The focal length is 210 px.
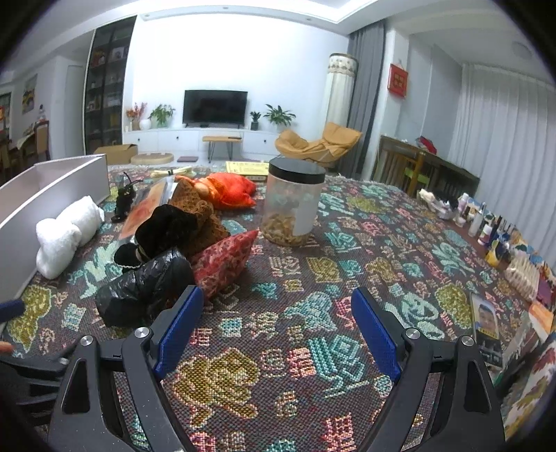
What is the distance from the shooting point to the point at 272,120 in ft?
8.66

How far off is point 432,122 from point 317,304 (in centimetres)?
322.6

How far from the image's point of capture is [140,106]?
2.19m

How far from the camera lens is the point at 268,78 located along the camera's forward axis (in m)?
2.33

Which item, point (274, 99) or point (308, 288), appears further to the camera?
point (274, 99)

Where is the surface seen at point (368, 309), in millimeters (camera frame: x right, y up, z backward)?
(43, -37, -90)

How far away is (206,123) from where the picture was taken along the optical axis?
254.1cm

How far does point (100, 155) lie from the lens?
0.34 metres

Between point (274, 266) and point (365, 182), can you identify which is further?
point (365, 182)

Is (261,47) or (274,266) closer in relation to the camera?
(274,266)

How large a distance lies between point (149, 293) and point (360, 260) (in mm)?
300

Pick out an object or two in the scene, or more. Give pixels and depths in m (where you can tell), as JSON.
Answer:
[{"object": "orange cushion", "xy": [229, 189], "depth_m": 0.379}, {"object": "clear jar", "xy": [294, 205]}, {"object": "red sign", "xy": [397, 80], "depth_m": 1.743}, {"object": "red patterned cushion", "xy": [226, 261], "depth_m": 0.216}, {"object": "patterned cloth", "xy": [295, 278], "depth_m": 0.275}]

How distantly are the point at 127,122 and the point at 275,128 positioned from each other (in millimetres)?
2138

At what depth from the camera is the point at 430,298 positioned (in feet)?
0.86

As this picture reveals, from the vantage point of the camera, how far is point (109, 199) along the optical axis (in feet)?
1.24

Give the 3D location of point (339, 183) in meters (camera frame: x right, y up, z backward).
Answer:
(0.214, 0.154, -0.684)

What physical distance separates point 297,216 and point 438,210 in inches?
34.45

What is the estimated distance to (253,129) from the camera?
2.68 m
